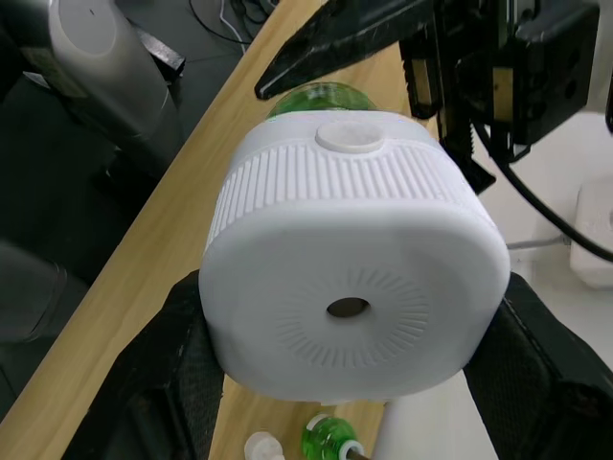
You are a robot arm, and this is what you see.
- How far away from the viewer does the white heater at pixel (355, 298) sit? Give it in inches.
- About 2.9 in
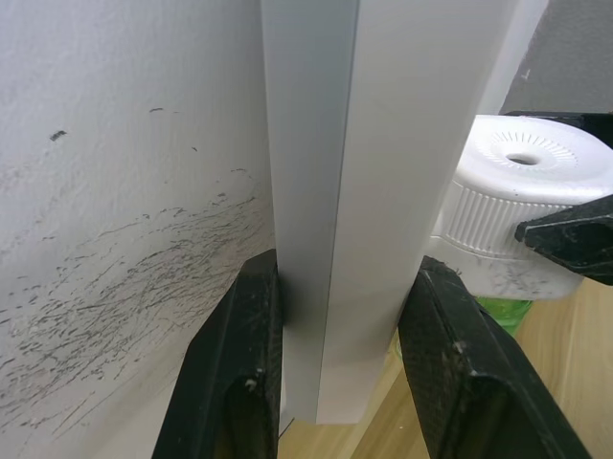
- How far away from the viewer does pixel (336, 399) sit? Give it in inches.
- About 4.2 in
